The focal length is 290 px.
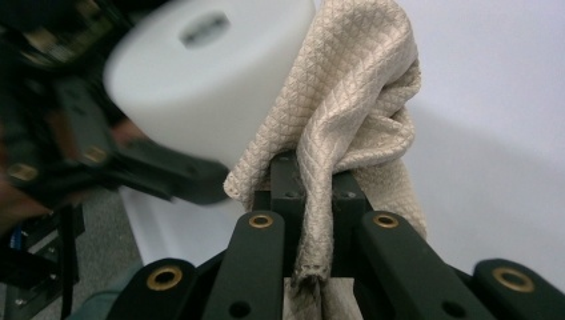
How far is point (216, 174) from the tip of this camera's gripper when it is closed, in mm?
38

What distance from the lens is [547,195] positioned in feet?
0.48

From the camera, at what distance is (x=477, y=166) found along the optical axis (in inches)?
6.62

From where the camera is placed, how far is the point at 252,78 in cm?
9.1

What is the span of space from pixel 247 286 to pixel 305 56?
62 mm

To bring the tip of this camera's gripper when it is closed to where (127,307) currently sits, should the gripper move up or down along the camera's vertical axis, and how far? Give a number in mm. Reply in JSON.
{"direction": "down", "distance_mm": 19}

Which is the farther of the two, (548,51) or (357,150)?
(548,51)

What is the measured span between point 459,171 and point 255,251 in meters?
0.15

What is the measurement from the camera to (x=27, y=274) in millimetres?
1065

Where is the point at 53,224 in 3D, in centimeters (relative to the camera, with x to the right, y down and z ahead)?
(-103.4, 29.5, 130.3)

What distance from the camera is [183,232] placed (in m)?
0.21

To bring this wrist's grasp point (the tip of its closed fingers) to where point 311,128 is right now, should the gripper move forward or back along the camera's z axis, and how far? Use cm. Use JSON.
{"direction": "back", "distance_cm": 2.4}

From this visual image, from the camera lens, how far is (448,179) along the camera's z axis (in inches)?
6.67

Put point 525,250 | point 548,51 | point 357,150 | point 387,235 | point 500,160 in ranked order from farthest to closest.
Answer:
1. point 548,51
2. point 500,160
3. point 525,250
4. point 357,150
5. point 387,235

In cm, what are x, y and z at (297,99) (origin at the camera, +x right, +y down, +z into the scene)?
(0.5, -1.8, 8.7)

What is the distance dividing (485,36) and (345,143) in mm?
221

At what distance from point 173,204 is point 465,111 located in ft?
0.74

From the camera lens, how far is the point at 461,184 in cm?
16.5

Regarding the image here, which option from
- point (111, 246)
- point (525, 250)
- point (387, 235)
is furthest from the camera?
point (111, 246)

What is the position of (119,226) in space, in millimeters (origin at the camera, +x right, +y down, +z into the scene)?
(-698, 285, 1236)

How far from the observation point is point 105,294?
1.108 feet

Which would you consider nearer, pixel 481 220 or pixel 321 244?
pixel 321 244

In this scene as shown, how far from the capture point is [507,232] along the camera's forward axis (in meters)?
0.14

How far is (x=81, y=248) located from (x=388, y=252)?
1.49 metres

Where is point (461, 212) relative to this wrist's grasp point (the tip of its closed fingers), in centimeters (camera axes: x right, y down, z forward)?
(8.9, 2.2, 4.4)
